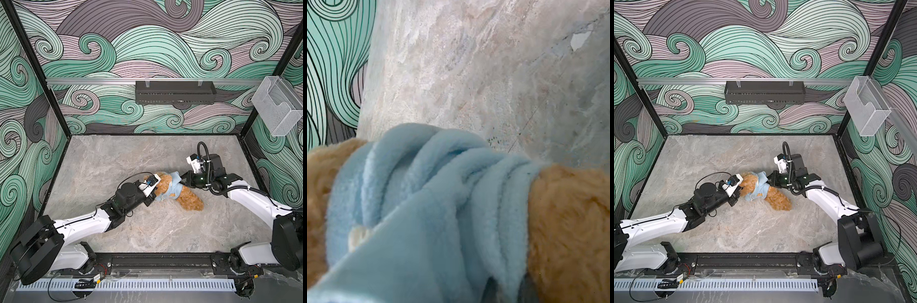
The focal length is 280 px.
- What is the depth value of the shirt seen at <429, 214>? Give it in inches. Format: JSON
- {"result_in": 3.5}
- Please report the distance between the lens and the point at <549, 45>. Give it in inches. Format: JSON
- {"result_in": 10.1}
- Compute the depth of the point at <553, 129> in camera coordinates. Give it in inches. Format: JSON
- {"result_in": 9.8}
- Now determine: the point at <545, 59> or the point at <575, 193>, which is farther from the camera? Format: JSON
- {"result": "point at <545, 59>"}
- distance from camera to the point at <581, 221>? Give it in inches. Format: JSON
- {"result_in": 3.4}
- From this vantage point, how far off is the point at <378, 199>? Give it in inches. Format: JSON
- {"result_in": 4.1}
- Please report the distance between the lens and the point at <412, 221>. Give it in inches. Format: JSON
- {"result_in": 3.4}
